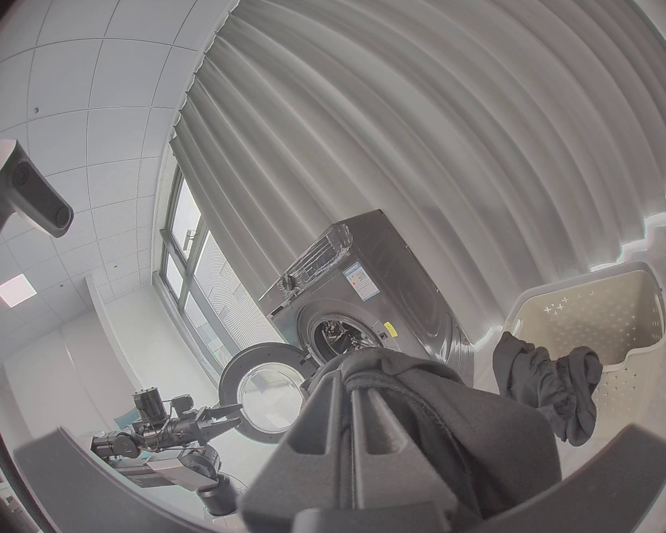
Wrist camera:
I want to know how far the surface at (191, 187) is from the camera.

1.619 m.

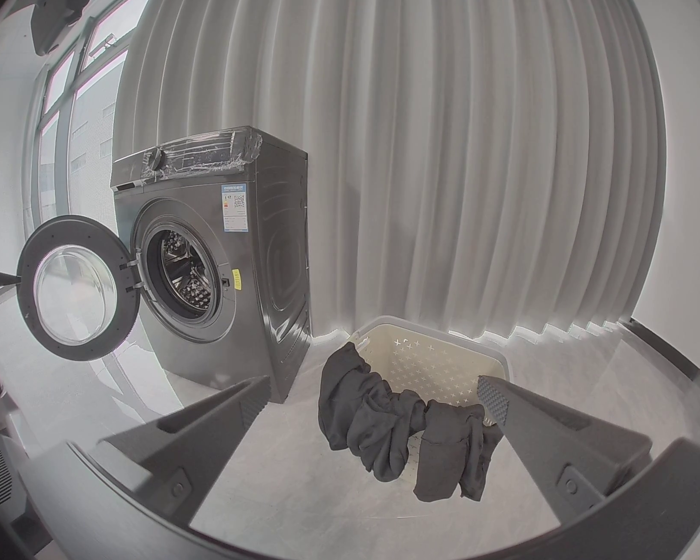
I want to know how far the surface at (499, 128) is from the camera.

0.661 m.

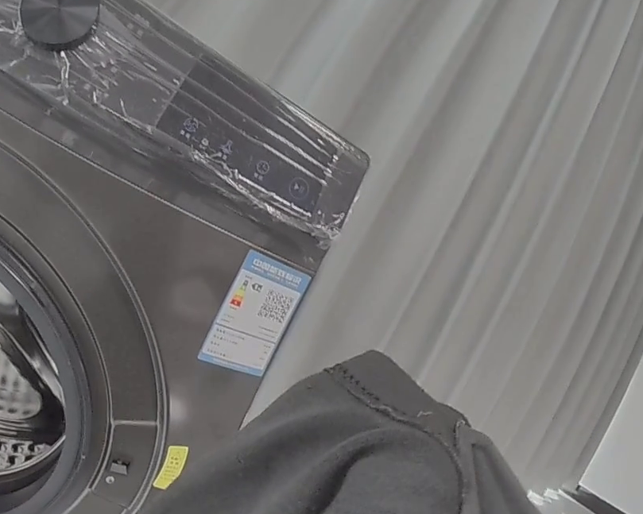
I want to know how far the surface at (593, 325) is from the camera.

1.450 m.

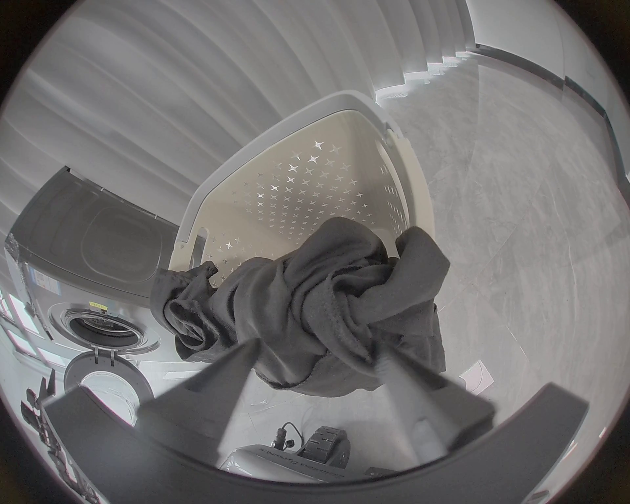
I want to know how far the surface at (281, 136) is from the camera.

0.223 m.

